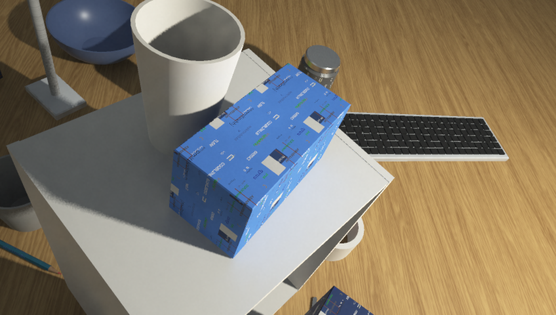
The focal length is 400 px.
(1) camera distance: the cup seen at <181, 82> less than the keyboard seen at <422, 137>?
Solution: Yes.
(2) how much further back is the bowl seen at <93, 29> compared to the box seen at <253, 157>
Reply in plain English.
Solution: With the box seen at <253, 157> set to zero depth, the bowl seen at <93, 29> sits at 58.4 centimetres.
(3) what's the real distance the bowl seen at <93, 29> to the surface at <351, 243>
Reply in plain English.
Solution: The segment joining the bowl seen at <93, 29> and the surface at <351, 243> has a length of 68.8 centimetres.
(4) Tell me the distance from the camera to the surface at <98, 36>. Reply in plain English.
Solution: The z-distance from the camera to the surface at <98, 36> is 85.2 centimetres.
(5) Of the surface at <301, 145> and the surface at <499, 2>, which sits deeper in the scene? Reply in plain English.
Solution: For the surface at <301, 145> versus the surface at <499, 2>, the deeper object is the surface at <499, 2>.
(6) Estimate the distance between the camera and the surface at <408, 95>. Reply in plain English.
Solution: The camera is separated from the surface at <408, 95> by 101.3 centimetres.
(7) Say which is more distant from the camera: the surface at <351, 243> or the surface at <248, 269>. Reply in plain English.
Solution: Out of the surface at <351, 243> and the surface at <248, 269>, the one further from the camera is the surface at <351, 243>.
(8) The surface at <388, 130> is less than 50 centimetres from camera, true?
Solution: No.
